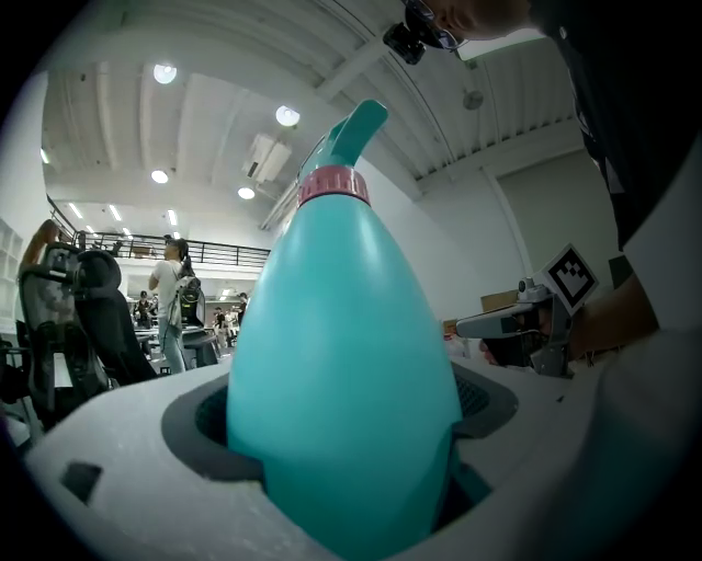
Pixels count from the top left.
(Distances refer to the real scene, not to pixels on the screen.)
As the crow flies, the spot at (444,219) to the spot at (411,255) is 0.74 metres.
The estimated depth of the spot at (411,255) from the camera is 2.54 metres.
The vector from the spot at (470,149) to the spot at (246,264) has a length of 6.94 metres.
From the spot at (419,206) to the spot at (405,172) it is 0.63 metres.
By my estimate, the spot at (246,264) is 5.59 metres from the camera.
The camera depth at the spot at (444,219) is 2.15 metres.
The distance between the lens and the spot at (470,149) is 1.62 metres.
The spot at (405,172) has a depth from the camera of 1.98 metres.
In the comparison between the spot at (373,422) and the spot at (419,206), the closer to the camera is the spot at (373,422).
